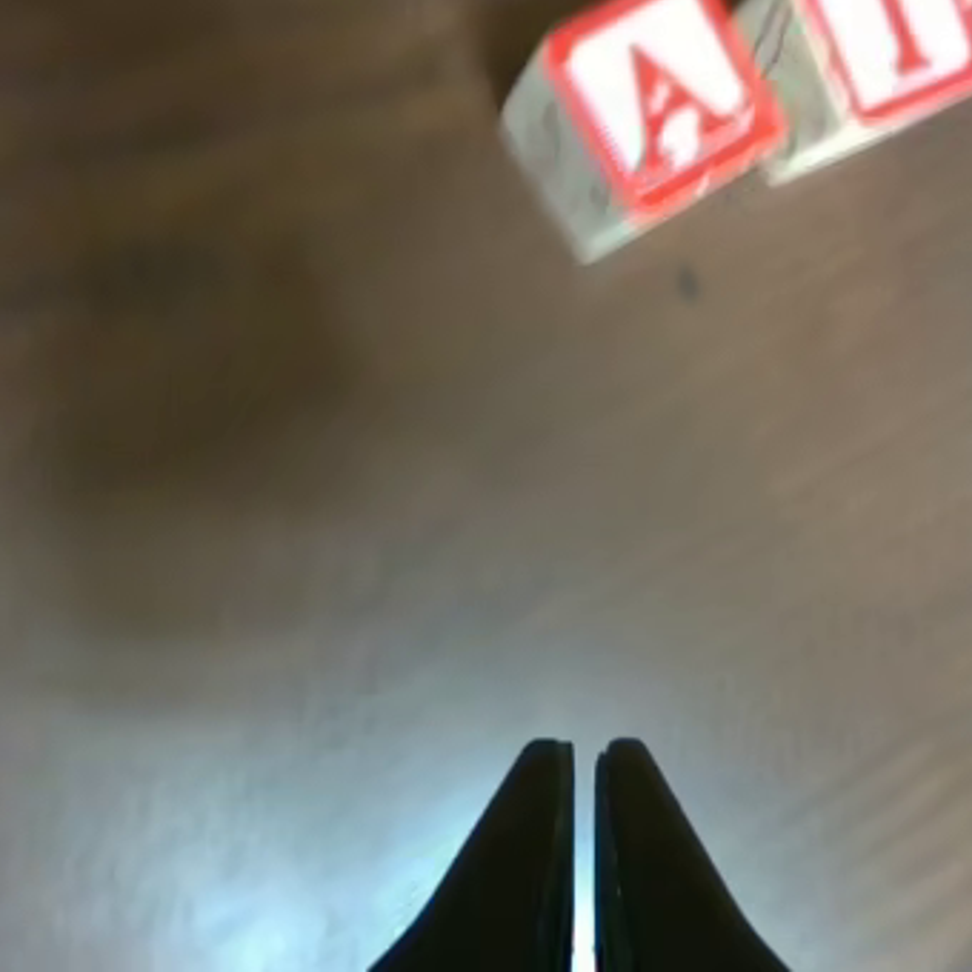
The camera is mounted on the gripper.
Planning a pinch grasp on the cube @ (638, 112): how wide is it in inches? Tell me briefly.
Answer: 1.6 in, roughly.
what depth is the cube @ (638, 112) at
[inches] Tell me briefly.
Answer: Around 5.4 in.
